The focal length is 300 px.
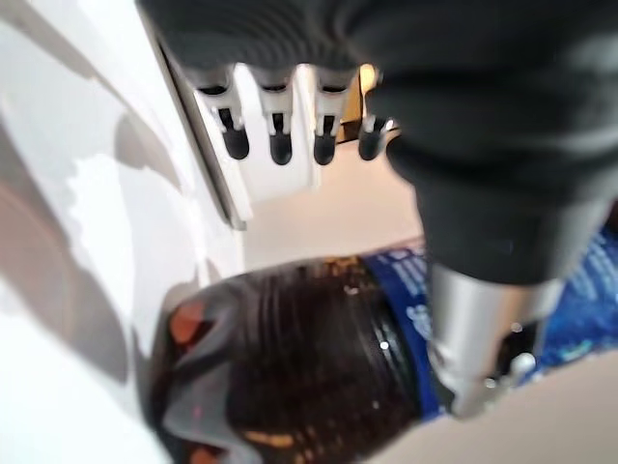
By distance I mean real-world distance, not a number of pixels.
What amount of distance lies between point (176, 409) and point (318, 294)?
0.059m

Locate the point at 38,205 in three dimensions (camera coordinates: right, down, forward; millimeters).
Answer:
(-60, -9, 67)

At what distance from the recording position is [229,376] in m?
0.098

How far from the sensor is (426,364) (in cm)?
9.8

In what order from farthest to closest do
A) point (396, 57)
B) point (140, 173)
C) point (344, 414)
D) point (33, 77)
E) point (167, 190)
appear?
1. point (167, 190)
2. point (140, 173)
3. point (344, 414)
4. point (33, 77)
5. point (396, 57)

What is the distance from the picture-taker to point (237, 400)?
95 mm

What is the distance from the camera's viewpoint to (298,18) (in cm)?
6.0

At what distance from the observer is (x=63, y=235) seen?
74 millimetres

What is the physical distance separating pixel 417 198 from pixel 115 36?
150 millimetres

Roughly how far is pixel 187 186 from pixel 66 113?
131mm

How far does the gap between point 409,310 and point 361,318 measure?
1.7cm

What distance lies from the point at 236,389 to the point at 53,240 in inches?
2.52

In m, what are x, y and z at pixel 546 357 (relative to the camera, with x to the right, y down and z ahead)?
(0.080, 0.037, 0.103)

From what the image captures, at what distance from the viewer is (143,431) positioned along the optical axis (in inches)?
3.64

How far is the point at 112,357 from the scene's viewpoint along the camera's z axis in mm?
85

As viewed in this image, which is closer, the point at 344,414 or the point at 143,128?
the point at 344,414

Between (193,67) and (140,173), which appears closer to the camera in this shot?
(193,67)

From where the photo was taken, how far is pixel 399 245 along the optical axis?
126 millimetres

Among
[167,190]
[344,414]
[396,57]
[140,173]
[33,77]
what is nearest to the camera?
[396,57]

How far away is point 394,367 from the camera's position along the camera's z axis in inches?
3.85

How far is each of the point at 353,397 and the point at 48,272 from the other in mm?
87

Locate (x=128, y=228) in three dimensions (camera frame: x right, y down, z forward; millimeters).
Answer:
(-66, -7, 110)

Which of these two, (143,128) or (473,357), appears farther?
(143,128)
